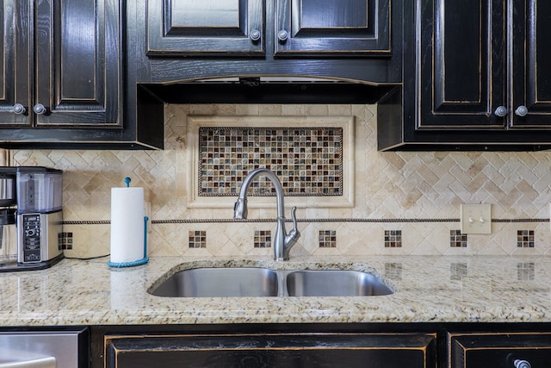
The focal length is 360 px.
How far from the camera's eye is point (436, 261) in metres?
1.33

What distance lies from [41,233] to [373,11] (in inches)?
51.8

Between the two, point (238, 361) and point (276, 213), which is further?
point (276, 213)

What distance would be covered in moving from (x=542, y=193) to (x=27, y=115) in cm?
190

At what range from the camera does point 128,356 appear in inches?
33.3

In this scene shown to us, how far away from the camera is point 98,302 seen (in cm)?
90

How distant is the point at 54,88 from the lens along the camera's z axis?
110 centimetres

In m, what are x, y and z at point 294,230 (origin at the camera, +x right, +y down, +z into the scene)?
(0.07, 0.17, 1.33)

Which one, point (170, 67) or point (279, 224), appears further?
point (279, 224)

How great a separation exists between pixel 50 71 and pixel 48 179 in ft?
1.26

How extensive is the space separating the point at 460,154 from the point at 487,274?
0.51 meters

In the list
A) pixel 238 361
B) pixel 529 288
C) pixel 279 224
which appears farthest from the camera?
pixel 279 224

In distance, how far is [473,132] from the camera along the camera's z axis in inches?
44.4

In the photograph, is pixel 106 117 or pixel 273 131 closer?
pixel 106 117

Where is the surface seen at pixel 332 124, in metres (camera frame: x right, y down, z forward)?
(0.23, -0.24, 1.44)

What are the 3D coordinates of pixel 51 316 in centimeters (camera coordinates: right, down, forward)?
(-52, 31, 83)

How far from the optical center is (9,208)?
1.24 m

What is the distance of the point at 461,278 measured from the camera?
110cm

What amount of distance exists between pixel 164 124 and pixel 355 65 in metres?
0.77

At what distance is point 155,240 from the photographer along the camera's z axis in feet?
4.66

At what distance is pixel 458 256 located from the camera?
143 centimetres

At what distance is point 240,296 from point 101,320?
0.59 metres

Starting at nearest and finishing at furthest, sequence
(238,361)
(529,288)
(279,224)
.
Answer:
(238,361) < (529,288) < (279,224)
